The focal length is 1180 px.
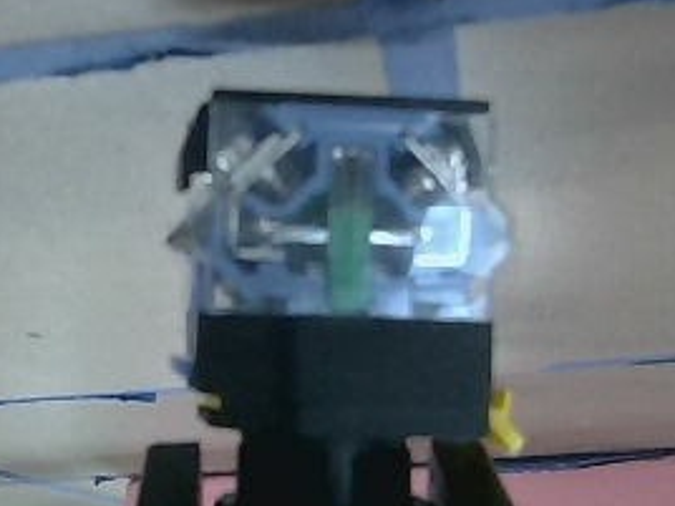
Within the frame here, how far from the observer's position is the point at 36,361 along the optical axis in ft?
1.122

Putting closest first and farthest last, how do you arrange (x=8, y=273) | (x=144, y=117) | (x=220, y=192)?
1. (x=220, y=192)
2. (x=144, y=117)
3. (x=8, y=273)

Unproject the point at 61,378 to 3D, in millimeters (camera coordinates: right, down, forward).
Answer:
(-87, 40, 368)

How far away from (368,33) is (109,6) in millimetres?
34

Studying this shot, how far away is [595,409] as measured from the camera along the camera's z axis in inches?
18.22

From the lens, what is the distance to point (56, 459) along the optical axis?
55.7cm

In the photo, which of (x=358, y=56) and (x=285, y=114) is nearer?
(x=285, y=114)

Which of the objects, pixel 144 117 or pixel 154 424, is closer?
pixel 144 117

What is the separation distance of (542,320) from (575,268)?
5.1 cm

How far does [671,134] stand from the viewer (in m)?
0.194

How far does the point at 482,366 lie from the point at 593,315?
0.630 feet

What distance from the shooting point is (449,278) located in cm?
12.8

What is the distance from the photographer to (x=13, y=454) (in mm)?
534

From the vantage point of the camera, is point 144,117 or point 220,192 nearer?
point 220,192

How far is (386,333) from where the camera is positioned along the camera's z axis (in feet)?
0.414

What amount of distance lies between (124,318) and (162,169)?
109mm

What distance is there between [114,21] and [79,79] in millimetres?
17

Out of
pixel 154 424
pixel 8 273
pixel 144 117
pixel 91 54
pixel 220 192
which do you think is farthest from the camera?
pixel 154 424

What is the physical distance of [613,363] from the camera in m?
0.377

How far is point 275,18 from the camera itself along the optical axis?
0.148 m

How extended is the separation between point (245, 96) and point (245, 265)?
0.060 ft

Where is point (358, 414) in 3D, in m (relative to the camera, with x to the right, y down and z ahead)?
(0.002, 0.017, 0.127)

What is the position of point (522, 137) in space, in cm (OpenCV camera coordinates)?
(2.9, -1.9, 19.2)
